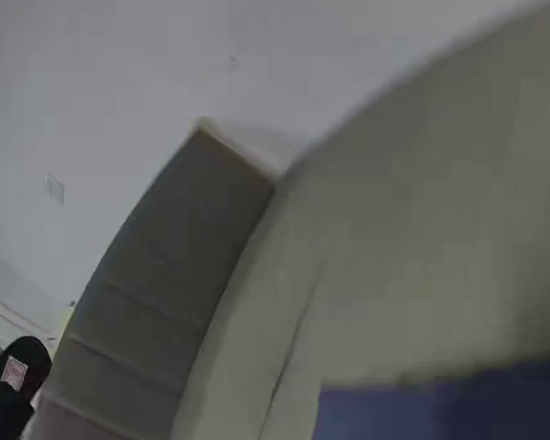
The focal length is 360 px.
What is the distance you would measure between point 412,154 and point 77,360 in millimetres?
849

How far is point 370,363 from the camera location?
30.4cm

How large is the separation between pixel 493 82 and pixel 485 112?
7.8 cm

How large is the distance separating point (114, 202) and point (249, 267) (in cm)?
133.5

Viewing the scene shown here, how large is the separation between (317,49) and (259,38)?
17.8cm

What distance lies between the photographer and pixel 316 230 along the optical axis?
2.075 feet

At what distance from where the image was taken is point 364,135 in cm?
74.6

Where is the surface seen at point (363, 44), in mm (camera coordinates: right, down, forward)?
(203, -493, 928)

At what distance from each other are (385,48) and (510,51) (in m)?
0.493

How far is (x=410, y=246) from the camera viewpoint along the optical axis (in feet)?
1.173

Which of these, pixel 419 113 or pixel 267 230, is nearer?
pixel 419 113

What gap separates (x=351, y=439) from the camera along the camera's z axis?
26.2 cm

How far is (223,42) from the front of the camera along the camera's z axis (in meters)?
1.074

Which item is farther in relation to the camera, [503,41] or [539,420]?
[503,41]

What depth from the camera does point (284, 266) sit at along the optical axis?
2.186 ft

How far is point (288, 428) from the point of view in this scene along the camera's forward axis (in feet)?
1.187

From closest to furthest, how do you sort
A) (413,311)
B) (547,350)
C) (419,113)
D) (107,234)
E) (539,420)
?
(539,420) → (547,350) → (413,311) → (419,113) → (107,234)

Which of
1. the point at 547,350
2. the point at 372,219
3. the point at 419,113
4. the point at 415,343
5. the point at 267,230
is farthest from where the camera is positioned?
the point at 267,230

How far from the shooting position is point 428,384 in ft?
0.747

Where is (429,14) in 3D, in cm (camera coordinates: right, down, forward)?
(33.3, -54.5, 79.2)

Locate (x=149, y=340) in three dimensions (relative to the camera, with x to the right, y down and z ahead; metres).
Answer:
(-0.337, 0.284, 0.888)

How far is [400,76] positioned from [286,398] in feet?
2.595

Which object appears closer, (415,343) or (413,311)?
(415,343)
